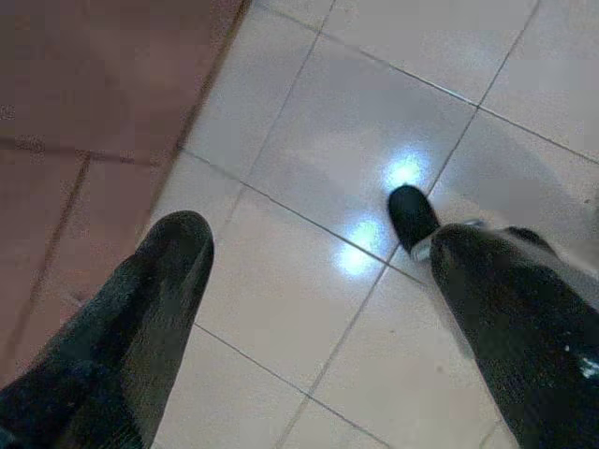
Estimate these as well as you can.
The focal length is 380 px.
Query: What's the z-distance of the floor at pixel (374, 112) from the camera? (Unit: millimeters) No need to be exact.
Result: 635 mm
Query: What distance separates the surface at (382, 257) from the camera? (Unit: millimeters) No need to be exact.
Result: 660 mm
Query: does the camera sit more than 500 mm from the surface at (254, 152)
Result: yes
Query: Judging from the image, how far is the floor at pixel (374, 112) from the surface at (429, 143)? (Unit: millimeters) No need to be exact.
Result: 105 mm
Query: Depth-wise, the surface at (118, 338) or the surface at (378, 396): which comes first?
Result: the surface at (118, 338)
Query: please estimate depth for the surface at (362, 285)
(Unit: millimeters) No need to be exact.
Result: 671 mm
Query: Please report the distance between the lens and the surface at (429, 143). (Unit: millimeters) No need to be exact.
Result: 621 mm
